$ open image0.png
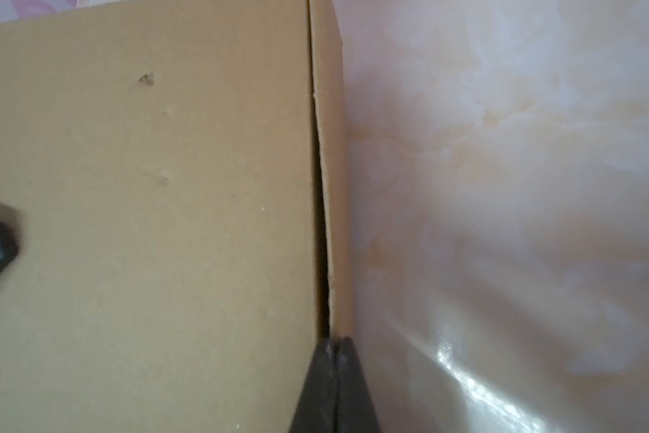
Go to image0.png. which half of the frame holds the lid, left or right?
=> Left
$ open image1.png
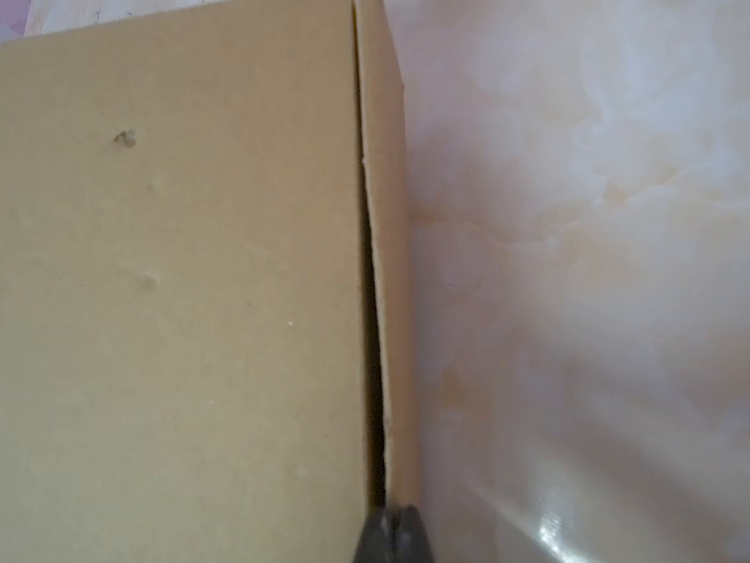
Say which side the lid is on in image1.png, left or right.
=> Left
